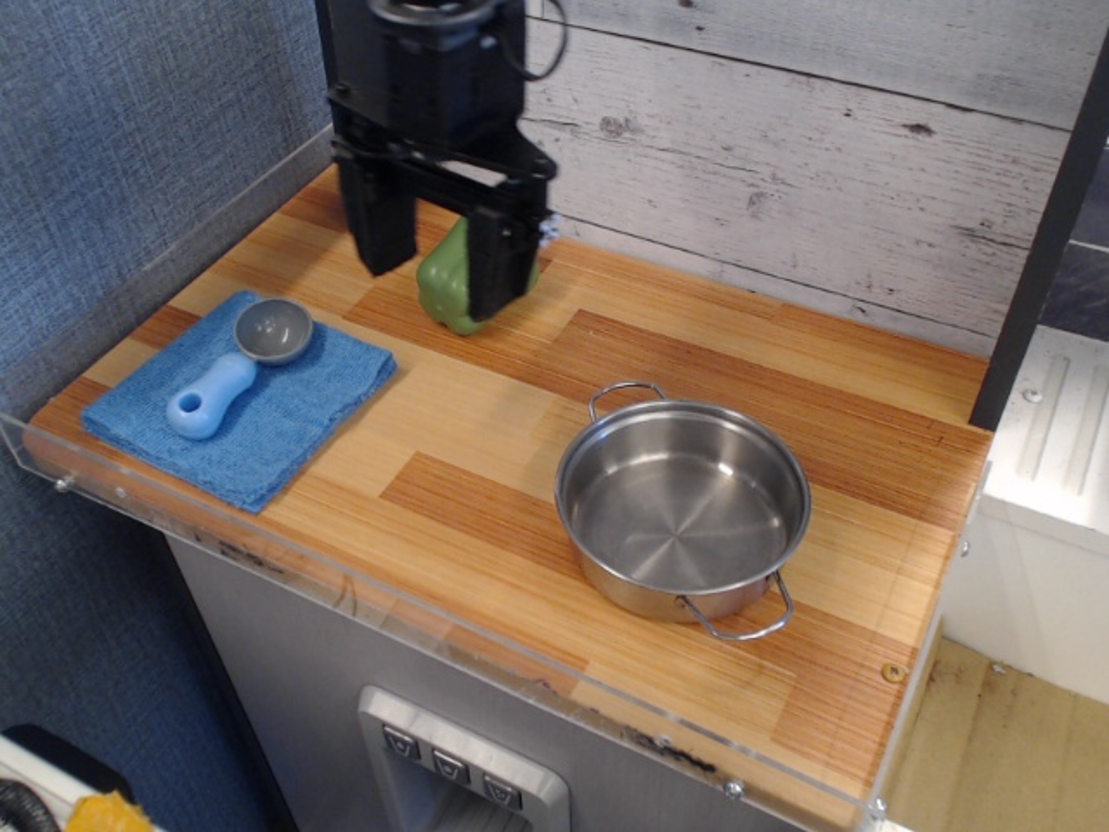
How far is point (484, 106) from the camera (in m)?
0.37
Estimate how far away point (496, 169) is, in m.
0.36
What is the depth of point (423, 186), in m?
0.39
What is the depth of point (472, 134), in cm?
37.0
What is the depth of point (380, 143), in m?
0.40
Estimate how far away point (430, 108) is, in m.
0.36
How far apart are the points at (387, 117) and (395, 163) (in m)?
0.02
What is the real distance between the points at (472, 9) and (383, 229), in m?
0.10
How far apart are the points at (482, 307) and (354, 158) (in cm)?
7.3
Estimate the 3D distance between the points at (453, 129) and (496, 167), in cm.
2.0
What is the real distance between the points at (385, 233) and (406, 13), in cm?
10.0
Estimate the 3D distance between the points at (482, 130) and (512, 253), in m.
0.04
